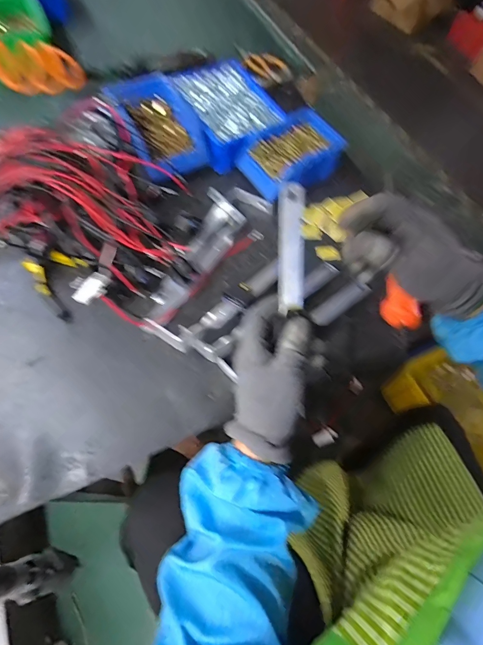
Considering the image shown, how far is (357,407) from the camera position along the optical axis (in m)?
1.145

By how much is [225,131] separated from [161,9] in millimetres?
595

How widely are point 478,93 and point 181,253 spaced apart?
2.577m

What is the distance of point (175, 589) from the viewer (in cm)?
28.4

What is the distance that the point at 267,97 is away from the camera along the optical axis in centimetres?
63.2

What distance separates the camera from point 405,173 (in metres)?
1.776

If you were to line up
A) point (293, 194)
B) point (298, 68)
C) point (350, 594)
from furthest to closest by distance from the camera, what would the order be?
point (298, 68), point (350, 594), point (293, 194)

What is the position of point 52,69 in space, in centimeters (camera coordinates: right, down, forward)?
(-32.9, -44.0, 60.0)

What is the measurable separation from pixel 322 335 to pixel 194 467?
0.243 metres

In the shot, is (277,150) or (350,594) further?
(277,150)

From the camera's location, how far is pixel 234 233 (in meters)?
0.559

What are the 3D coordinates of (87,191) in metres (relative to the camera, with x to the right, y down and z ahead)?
(-0.223, -0.189, 0.495)

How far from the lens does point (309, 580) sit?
0.398m

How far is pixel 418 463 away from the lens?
2.023 feet

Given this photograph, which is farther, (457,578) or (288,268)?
(288,268)

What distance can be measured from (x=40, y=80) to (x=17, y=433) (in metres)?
0.593

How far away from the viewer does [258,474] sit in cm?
29.1

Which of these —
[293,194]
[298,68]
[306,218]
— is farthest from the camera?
[298,68]

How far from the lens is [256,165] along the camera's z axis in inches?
22.95

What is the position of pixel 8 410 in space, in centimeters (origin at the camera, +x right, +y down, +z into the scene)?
(-29.5, 11.2, 42.9)

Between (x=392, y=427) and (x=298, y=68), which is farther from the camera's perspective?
(x=392, y=427)

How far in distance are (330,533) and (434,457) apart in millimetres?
257

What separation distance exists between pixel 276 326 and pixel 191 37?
0.828 m
